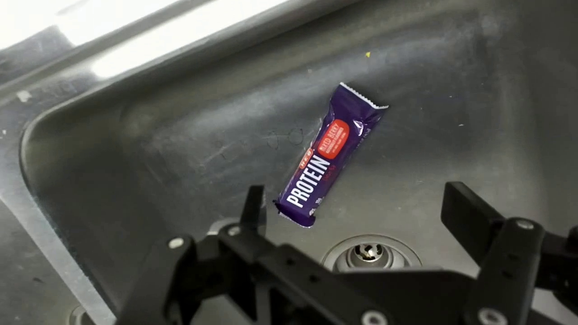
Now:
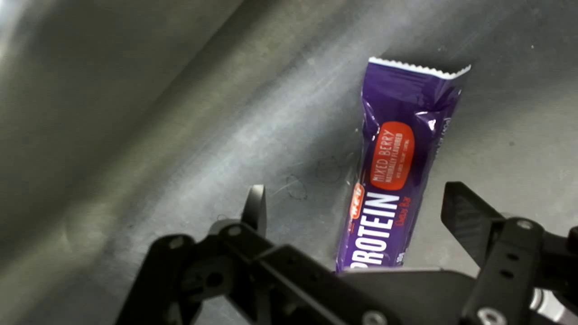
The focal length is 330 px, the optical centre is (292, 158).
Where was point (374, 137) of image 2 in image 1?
[328, 125]
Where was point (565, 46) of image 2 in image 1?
[435, 114]
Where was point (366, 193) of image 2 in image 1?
[313, 155]
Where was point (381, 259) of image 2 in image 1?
[307, 198]
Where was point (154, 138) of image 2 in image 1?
[200, 78]
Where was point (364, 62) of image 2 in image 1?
[337, 83]
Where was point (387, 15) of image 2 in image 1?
[358, 63]
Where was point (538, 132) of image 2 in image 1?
[412, 155]
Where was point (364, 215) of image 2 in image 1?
[307, 168]
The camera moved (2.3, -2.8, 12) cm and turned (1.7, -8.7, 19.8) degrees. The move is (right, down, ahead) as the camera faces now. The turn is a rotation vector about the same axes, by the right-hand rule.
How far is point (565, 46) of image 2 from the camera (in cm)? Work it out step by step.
Same point in image 1: (435, 114)
Lens distortion: small
Corrected for the turn = (435, 114) rotated by (-1.7, 8.7, -19.8) degrees = (473, 63)
Parallax in x = 473 - 565 = -92 px
Pixels from centre = 473 - 292 = 181 px
Depth = (focal length · move right - pixels from centre · move ahead) / parallax = (330 · 2.3 - 181 · 12) / (-92) = (759 - 2172) / (-92) = -1413 / (-92) = 15.4 cm
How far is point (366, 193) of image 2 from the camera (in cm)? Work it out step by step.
Same point in image 1: (313, 155)
Lens distortion: small
Corrected for the turn = (313, 155) rotated by (-1.7, 8.7, -19.8) degrees = (363, 149)
Parallax in y = 149 - 193 = -44 px
Pixels from centre = 149 - 158 = -9 px
Depth = (focal length · move down - pixels from centre · move ahead) / parallax = (330 · (-2.8) - (-9) · 12) / (-44) = (-924 - (-108)) / (-44) = -816 / (-44) = 18.5 cm
